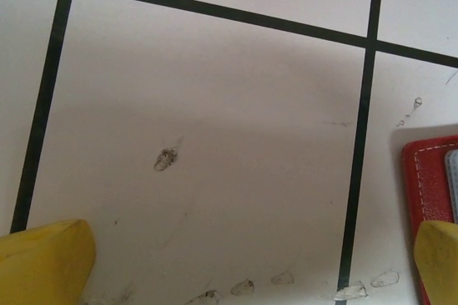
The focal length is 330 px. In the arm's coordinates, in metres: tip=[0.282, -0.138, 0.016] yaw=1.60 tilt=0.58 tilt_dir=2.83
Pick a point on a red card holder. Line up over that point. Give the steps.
Red card holder: at (423, 156)
Spot straight below the gripper: (246, 227)
Gap right in the image ≈ 0.061 m
Gap up in the image ≈ 0.021 m
Image right, in the arm's axes = (cos(yaw), sin(yaw)) = (cos(1.60), sin(1.60)) = (-0.029, 1.000)
Image up, in the arm's axes = (-sin(yaw), cos(yaw)) = (-1.000, -0.029)
Move = gap right × image right + gap up × image up = 0.061 × (-0.029, 1.000) + 0.021 × (-1.000, -0.029) = (-0.023, 0.060) m
Target = tip + move = (0.282, -0.138) + (-0.023, 0.060) = (0.259, -0.078) m
Distance to move = √((-0.023)² + 0.060²) = 0.064 m
Lined up before moving (within 0.02 m)? 0.064 ≥ 0.02, so no
